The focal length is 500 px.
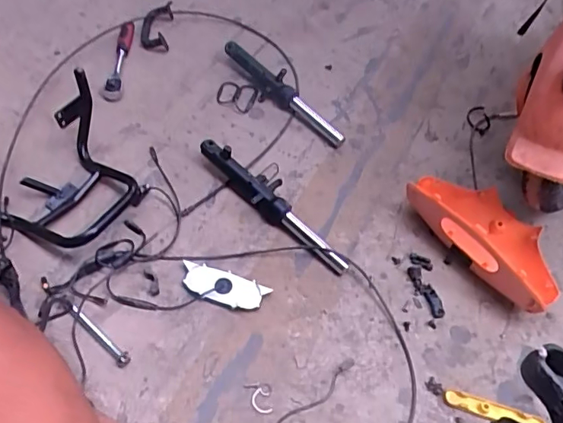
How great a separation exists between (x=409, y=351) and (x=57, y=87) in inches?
33.58

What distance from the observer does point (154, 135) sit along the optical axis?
3.447ft

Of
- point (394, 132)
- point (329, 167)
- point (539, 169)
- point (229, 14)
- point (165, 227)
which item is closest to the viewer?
point (539, 169)

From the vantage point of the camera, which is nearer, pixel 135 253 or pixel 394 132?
pixel 135 253

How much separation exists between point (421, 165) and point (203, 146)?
0.500m

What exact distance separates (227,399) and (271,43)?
1052 millimetres

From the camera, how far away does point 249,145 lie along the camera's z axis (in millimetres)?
1122

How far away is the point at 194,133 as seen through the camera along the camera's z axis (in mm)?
1069

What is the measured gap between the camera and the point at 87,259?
82.8cm

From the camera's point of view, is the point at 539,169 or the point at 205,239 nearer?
the point at 539,169

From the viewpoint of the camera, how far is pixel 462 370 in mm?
823

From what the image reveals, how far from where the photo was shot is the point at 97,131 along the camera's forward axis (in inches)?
40.26

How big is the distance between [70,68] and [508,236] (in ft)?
3.127

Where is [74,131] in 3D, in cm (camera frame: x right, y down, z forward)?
(-40.5, -15.7, 96.2)

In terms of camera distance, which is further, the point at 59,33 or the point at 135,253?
the point at 59,33

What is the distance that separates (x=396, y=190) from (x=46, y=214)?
70.0cm

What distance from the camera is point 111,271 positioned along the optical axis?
2.709 ft

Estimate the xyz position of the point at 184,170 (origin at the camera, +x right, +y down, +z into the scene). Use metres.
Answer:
(-0.199, -0.085, 1.014)

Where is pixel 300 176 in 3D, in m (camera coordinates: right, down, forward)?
(0.040, -0.074, 1.069)

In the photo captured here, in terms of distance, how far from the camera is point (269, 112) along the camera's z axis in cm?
119.9

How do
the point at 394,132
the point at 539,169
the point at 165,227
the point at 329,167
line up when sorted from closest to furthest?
the point at 539,169, the point at 165,227, the point at 329,167, the point at 394,132

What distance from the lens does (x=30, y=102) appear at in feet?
3.267

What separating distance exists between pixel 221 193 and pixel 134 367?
0.373 meters
